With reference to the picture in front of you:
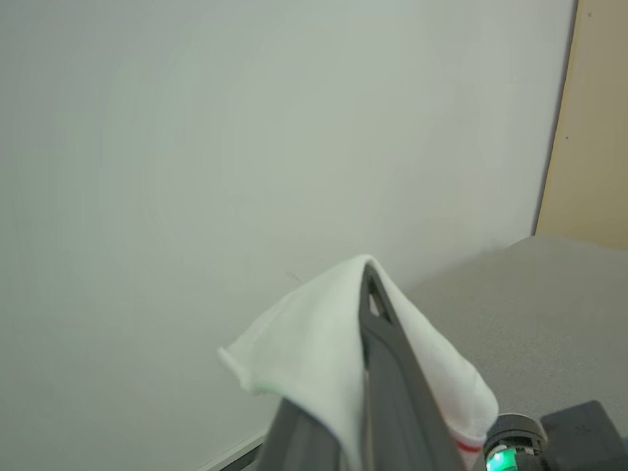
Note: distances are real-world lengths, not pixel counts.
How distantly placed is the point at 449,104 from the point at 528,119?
50.0 centimetres

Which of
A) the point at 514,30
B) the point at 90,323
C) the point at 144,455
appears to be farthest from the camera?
the point at 514,30

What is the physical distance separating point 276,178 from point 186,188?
156 mm

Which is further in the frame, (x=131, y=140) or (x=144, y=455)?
(x=144, y=455)

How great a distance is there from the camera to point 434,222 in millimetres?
901

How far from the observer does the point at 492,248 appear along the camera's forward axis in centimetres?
113.7

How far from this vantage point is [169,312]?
0.545 meters

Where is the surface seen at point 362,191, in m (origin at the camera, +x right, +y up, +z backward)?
(0.109, 0.098, -0.723)

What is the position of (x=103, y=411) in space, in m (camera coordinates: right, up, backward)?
(-0.332, -0.278, -0.514)

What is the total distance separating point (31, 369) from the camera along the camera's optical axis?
45.3 cm

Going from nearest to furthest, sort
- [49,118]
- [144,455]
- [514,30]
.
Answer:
[49,118] → [144,455] → [514,30]

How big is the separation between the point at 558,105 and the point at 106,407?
165.0cm

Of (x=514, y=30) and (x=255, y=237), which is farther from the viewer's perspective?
(x=514, y=30)

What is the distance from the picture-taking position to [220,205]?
1.824 feet

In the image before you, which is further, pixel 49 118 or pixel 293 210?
pixel 293 210

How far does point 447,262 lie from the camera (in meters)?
0.983

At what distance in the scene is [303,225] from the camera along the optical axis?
65.6 centimetres

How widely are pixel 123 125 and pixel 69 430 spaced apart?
46.1 cm

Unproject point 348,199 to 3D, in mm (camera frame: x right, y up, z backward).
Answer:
(76, 80, -706)

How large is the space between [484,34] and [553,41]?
448 millimetres

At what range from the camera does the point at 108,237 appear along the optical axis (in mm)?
476

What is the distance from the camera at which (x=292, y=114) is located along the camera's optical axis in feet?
1.942

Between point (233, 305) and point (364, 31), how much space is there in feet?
1.929
